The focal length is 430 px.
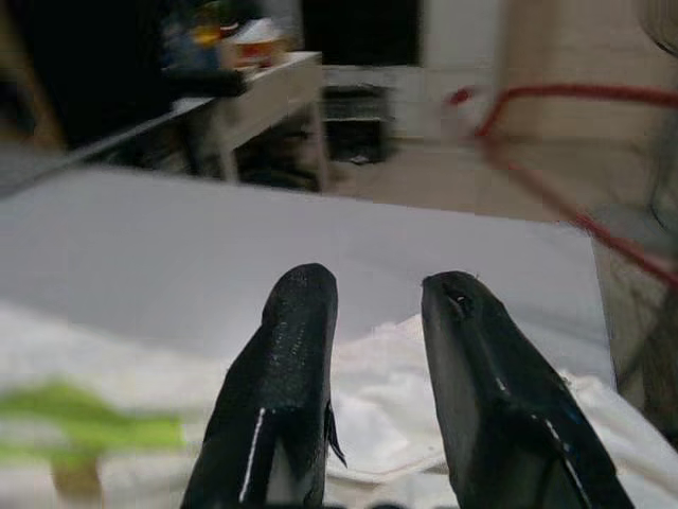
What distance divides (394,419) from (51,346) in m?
0.256

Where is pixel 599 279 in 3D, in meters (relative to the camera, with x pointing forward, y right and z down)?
(0.363, 0.221, 0.016)

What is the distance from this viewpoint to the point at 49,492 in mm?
225

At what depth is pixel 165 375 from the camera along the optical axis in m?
0.261

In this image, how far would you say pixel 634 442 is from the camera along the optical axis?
9.07 inches

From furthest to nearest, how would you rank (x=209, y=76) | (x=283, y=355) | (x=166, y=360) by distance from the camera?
1. (x=209, y=76)
2. (x=166, y=360)
3. (x=283, y=355)

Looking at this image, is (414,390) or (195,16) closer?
(414,390)

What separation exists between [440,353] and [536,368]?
0.022 metres

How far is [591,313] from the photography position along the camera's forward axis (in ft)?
1.086

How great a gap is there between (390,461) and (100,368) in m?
0.192

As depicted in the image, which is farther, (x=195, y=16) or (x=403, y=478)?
(x=195, y=16)

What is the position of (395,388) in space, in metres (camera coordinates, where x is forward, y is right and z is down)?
(0.250, 0.032, 0.075)

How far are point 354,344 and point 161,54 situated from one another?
0.801 metres

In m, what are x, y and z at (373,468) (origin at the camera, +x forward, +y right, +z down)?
(0.217, 0.017, 0.105)

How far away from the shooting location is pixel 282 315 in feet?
0.241

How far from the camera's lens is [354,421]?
235 mm

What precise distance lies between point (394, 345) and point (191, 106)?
79.3cm

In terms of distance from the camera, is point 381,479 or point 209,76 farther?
point 209,76

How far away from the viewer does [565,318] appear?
1.078 ft

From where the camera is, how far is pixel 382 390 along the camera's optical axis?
9.79 inches

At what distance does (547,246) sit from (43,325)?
0.446 metres

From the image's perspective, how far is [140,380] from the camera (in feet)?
0.848

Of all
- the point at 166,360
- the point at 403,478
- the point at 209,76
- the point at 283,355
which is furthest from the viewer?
the point at 209,76
